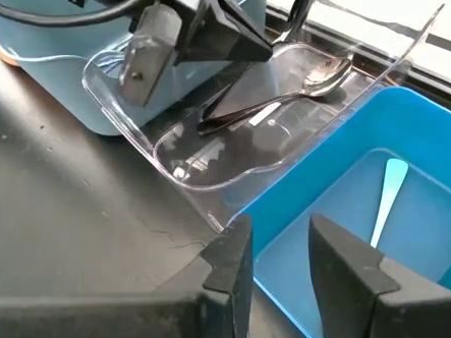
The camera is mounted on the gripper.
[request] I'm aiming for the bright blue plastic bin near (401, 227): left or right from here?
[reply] Right
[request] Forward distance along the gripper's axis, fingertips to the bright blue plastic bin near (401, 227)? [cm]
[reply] 13.9 cm
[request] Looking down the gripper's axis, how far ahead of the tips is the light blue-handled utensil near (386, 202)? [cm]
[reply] 15.6 cm
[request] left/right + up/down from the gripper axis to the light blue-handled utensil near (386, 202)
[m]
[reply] 0.105 m right and 0.057 m down
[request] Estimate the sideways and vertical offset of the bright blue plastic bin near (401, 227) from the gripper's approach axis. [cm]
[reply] 11.3 cm right and 7.1 cm down
